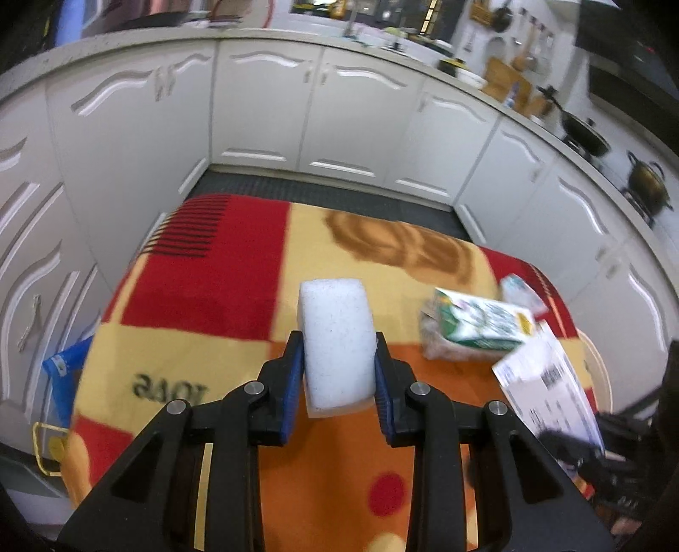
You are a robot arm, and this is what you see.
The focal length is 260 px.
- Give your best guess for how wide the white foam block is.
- roughly 30 millimeters
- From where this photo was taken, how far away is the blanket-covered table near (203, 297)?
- roughly 187 millimeters
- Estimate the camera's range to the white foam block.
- roughly 103 millimeters
